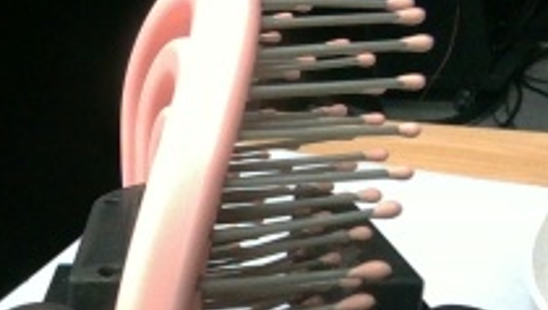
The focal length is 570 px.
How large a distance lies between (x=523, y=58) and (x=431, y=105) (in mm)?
354

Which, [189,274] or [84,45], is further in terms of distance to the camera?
[84,45]

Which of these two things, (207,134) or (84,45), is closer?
(207,134)

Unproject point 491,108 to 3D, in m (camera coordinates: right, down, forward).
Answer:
(0.593, -0.125, 1.747)

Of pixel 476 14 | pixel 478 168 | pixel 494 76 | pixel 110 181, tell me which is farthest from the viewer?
pixel 494 76

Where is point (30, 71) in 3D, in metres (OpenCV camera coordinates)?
(-0.486, -0.170, 1.085)

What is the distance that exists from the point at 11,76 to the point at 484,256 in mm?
954

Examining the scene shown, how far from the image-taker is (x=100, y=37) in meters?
1.217

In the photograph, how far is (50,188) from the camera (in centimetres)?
115.7

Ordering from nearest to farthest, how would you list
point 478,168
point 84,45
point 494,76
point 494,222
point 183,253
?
point 183,253 < point 494,222 < point 478,168 < point 84,45 < point 494,76

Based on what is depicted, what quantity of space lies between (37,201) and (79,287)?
3.812 ft

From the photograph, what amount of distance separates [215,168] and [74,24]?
1202 millimetres

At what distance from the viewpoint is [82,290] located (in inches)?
2.88

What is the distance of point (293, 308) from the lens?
0.257 feet

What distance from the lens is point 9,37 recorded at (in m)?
1.042

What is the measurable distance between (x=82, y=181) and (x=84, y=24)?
34.0 centimetres

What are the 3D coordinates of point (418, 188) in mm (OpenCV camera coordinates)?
(107, 27, 460)

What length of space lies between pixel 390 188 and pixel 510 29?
1.444 meters

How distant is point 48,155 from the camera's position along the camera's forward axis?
1.143m

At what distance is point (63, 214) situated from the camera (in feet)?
3.922

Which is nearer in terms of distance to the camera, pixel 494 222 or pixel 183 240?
pixel 183 240

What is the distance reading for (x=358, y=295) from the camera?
0.260 feet

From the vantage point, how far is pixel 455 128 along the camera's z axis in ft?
1.812
